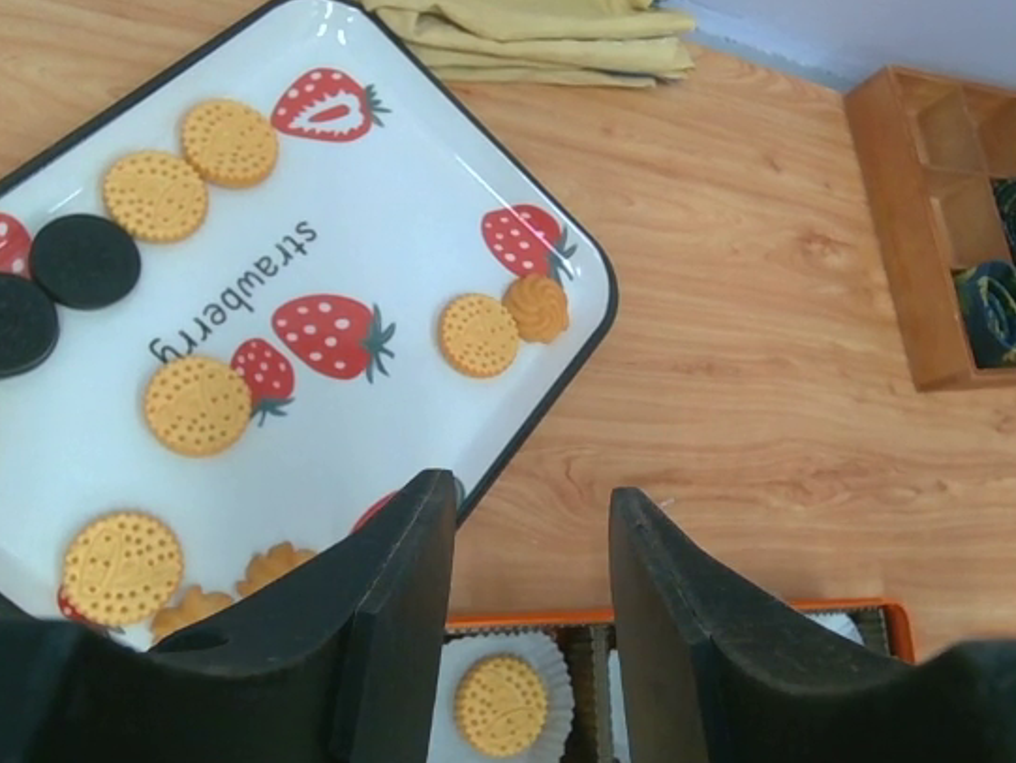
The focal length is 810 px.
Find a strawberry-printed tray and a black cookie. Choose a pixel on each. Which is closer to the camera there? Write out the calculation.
Strawberry-printed tray: at (397, 218), depth ~ 46.3 cm
Black cookie: at (81, 250), depth ~ 37.5 cm
Compare the depths: 37.5 < 46.3
Closer to the camera: black cookie
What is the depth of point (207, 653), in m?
0.069
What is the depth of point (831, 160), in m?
0.657
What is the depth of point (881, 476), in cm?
59.1
